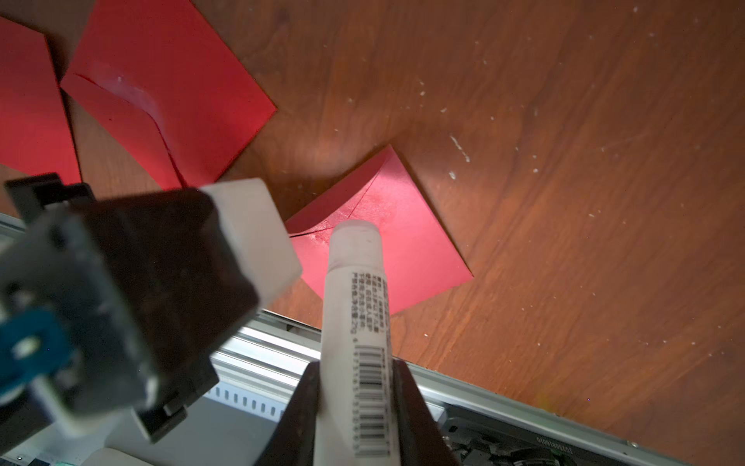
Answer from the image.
Verify: TCP axis passes within 1 centimetre of the glue stick @ (357, 282). Answer in JSON.
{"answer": false}
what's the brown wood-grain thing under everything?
a tabletop
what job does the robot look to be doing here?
It looks like it's gluing an envelope flap so it can be sealed.
How far away along the pointing direction is the glue stick @ (357, 282) from the gripper fingertips (centimetres)? Answer in JSON.
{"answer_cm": 1.3}
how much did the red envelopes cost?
Can't tell, nothing in the photo shows a price.
